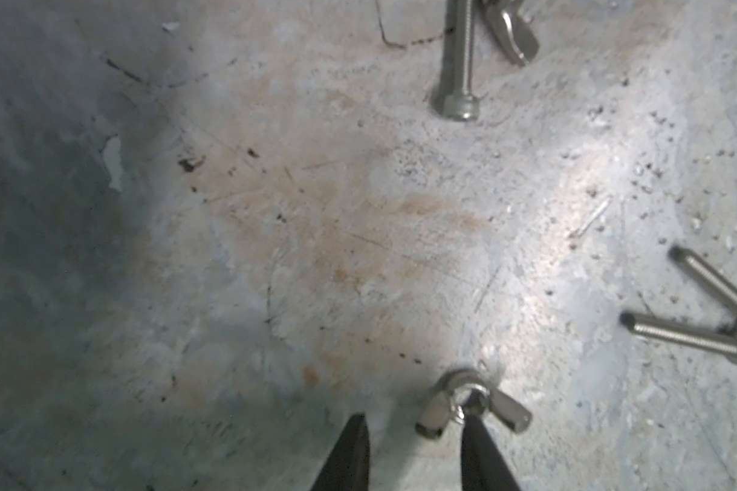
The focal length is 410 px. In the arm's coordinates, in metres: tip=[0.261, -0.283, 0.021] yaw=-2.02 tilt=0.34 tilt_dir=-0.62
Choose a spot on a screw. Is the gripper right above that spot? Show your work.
Screw: at (459, 34)
Going straight down, the gripper lands at: (414, 380)
Offset right in the picture ≈ 0.010 m
Offset up in the picture ≈ 0.085 m
Picture right, in the arm's axes = (cos(yaw), sin(yaw)) = (cos(-2.02), sin(-2.02)) = (-0.434, -0.901)
Picture up, in the arm's axes = (-sin(yaw), cos(yaw)) = (0.901, -0.434)
Move = offset right × picture right + offset up × picture up = 0.010 × (-0.434, -0.901) + 0.085 × (0.901, -0.434) = (0.072, -0.046) m
Goal = tip + move = (0.261, -0.283) + (0.072, -0.046) = (0.333, -0.329) m
Length of the move = √(0.072² + (-0.046)²) = 0.085 m
Lined up (within 0.02 m)? 0.085 ≥ 0.02, so no
